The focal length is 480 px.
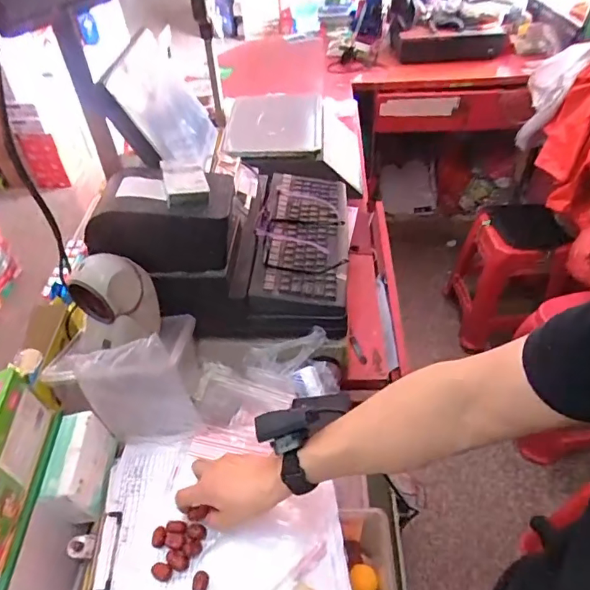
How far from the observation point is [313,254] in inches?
33.30

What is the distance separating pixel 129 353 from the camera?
23.59 inches

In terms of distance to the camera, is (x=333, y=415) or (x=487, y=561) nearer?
(x=333, y=415)

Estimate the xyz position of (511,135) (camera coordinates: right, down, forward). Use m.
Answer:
(0.915, -0.676, 2.028)

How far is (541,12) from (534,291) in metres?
1.396

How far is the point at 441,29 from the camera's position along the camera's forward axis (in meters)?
2.062

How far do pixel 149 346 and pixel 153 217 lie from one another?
0.182m

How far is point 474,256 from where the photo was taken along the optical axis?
6.865 feet

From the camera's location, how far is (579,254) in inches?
57.43

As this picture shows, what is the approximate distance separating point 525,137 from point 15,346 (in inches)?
97.51

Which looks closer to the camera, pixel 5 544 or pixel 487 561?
pixel 5 544

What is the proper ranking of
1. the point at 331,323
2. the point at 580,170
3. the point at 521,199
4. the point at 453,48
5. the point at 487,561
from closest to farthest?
the point at 331,323
the point at 487,561
the point at 580,170
the point at 453,48
the point at 521,199

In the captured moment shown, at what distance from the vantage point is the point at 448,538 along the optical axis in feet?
4.618

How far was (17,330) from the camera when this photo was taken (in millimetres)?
2293

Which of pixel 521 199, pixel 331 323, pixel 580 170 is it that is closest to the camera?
pixel 331 323

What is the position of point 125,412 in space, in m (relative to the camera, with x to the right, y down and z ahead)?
(-0.232, 0.161, 0.645)

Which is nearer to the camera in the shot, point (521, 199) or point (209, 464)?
point (209, 464)

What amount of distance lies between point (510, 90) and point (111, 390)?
74.09 inches

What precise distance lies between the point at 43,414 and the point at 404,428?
0.472 metres

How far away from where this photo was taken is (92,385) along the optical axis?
24.26 inches

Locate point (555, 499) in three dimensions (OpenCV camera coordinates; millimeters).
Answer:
(803, 631, 1466)

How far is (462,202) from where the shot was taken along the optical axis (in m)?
2.369

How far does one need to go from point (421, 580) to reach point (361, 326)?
743 millimetres
